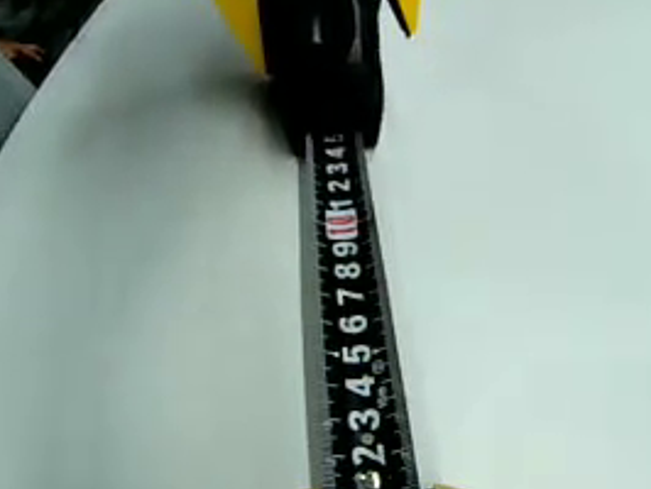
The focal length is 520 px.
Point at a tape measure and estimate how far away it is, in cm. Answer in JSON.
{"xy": [368, 482], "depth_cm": 11.8}
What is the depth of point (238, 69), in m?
0.270
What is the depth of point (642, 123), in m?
0.226
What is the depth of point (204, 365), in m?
0.156
